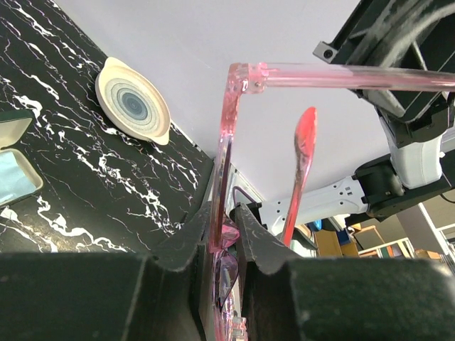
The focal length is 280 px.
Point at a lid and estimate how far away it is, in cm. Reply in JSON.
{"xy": [130, 99], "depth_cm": 61.9}
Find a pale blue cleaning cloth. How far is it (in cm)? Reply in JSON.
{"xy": [16, 186], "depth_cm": 36.1}
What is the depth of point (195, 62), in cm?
70.3
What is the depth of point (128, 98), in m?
0.615
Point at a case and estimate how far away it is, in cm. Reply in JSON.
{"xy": [15, 122], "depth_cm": 33.1}
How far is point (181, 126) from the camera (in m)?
0.818
